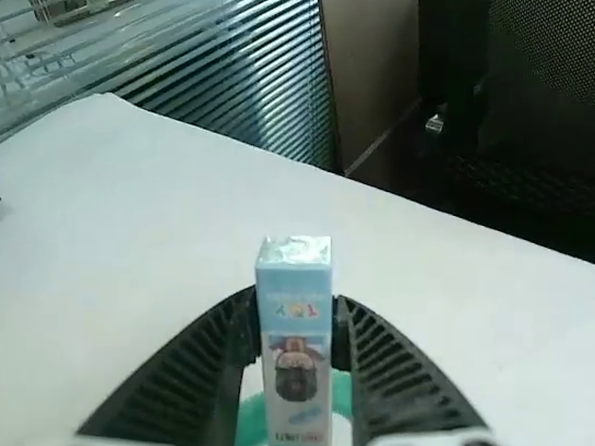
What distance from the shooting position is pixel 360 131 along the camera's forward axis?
1.277m

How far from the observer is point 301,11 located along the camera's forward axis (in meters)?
1.049

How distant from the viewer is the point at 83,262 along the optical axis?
0.475 m

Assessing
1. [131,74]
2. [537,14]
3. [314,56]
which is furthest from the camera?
[314,56]

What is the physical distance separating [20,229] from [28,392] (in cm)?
19.9

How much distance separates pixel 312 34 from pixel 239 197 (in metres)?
0.704

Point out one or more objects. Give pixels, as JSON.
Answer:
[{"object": "window blind", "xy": [229, 63]}, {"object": "small light-blue eraser box", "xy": [296, 347]}]

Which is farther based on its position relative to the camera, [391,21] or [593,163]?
[391,21]

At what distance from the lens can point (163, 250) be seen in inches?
18.90

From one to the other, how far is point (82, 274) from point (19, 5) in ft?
1.306

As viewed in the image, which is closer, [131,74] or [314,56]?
[131,74]

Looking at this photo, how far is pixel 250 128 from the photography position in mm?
1053

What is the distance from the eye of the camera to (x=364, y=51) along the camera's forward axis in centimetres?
118.4

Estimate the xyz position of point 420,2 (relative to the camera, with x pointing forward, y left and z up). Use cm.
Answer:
(133.9, -33.6, 60.1)

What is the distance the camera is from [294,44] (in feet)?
3.504

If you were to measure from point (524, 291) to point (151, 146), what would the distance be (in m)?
0.445

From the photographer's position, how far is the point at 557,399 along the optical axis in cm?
34.3

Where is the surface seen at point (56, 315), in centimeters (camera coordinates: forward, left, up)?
(43.1, 20.7, -8.0)
